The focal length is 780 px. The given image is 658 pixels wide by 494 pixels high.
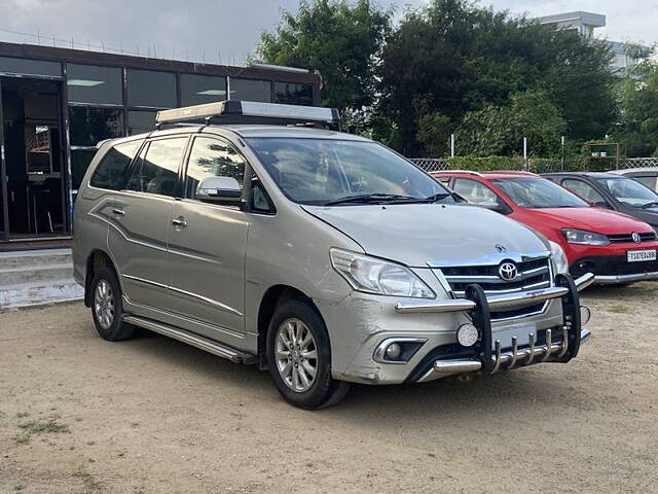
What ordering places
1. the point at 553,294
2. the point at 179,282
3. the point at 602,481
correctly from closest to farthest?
the point at 602,481 < the point at 553,294 < the point at 179,282

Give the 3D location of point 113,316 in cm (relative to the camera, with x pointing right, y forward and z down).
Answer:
(-199, 717, 64)

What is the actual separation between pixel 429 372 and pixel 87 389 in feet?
8.63

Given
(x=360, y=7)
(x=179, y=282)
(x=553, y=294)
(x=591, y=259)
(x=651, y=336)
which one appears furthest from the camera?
(x=360, y=7)

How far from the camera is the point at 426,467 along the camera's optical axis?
421 cm

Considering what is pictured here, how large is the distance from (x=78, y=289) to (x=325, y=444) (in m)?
5.94

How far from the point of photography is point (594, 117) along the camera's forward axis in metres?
41.7

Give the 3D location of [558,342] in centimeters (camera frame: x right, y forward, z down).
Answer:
(152, 513, 63)

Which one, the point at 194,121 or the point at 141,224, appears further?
the point at 194,121

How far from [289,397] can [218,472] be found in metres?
1.12

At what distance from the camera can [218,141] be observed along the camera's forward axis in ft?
20.0

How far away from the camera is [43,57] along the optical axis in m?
11.2

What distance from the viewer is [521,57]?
1615 inches

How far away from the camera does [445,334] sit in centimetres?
460

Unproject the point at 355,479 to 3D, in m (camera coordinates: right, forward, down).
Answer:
(0.14, 4.04, 1.21)

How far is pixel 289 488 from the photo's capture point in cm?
392

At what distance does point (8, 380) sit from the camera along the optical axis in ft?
19.6

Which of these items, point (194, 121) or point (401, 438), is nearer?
point (401, 438)

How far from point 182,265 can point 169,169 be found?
959mm

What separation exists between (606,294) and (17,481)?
794 cm

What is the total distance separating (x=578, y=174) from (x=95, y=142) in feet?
24.9

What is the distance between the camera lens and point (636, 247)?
9555mm

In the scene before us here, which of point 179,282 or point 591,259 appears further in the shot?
point 591,259
